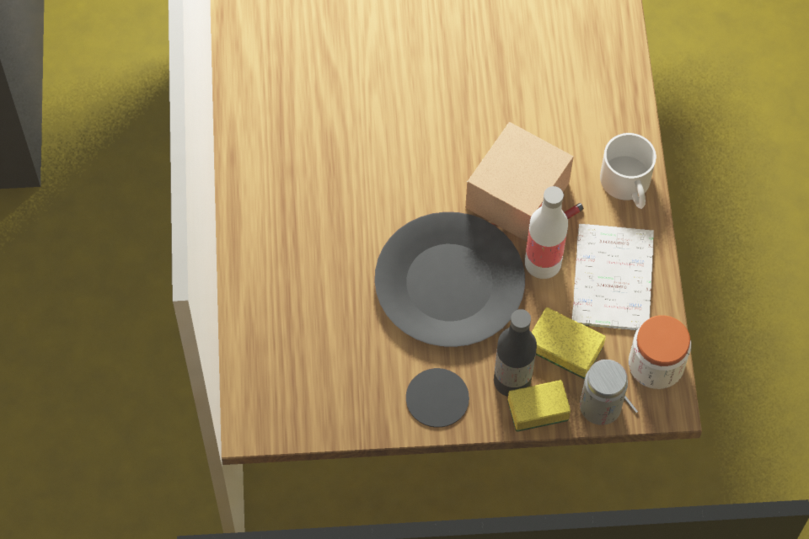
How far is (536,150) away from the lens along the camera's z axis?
3.299 metres

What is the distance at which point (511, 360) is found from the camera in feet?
10.096

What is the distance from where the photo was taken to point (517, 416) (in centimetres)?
314.6

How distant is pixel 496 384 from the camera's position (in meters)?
3.193

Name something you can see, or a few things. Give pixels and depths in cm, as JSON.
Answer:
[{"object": "box", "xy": [517, 179], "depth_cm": 327.4}, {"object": "jar", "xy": [660, 352], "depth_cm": 313.0}]

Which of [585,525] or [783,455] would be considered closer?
[585,525]

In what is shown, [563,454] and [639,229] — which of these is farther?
[563,454]

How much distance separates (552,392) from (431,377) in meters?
0.196

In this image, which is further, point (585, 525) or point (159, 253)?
point (159, 253)

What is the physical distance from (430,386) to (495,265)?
0.239m

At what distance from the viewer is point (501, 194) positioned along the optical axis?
10.701 ft

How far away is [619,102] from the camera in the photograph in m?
3.447

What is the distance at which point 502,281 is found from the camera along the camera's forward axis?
10.770ft

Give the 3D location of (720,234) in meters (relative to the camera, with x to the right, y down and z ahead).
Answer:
(0.632, -0.070, 4.038)

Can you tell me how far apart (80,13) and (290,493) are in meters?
1.169

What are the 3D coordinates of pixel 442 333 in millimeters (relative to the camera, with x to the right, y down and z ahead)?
(61, 102, 3238)

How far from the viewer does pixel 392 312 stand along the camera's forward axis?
3.249 m

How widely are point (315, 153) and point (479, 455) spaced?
75.1 cm
